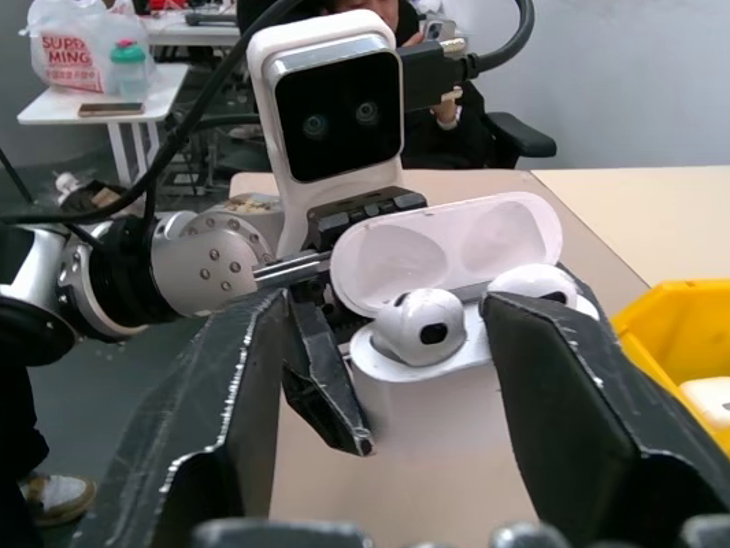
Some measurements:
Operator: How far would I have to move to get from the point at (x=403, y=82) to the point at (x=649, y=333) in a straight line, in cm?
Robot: 27.3 centimeters
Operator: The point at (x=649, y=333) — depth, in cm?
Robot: 36.2 centimeters
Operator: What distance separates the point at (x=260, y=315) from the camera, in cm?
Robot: 7.9 centimeters
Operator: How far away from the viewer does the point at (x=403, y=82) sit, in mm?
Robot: 180 millimeters
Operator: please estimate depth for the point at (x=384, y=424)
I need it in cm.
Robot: 11.8 centimeters
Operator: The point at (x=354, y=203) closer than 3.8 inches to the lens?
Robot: nope
